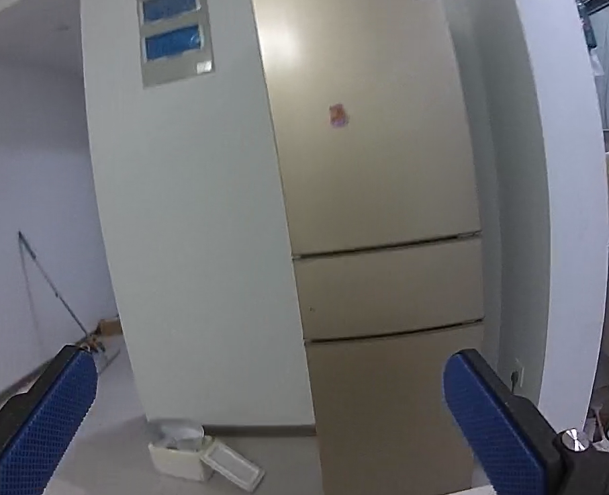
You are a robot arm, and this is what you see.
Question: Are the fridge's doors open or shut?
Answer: All of the fridge's doors are shut.

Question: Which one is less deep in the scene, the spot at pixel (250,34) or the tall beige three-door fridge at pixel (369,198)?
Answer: The tall beige three-door fridge at pixel (369,198).

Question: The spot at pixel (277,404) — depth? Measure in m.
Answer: 1.79 m.

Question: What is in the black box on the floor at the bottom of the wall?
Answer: The box is white, not black; something like clear plastic is in it.

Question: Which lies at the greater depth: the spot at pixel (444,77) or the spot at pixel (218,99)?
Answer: The spot at pixel (218,99).

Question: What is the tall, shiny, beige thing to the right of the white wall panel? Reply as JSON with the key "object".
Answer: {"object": "fridge"}

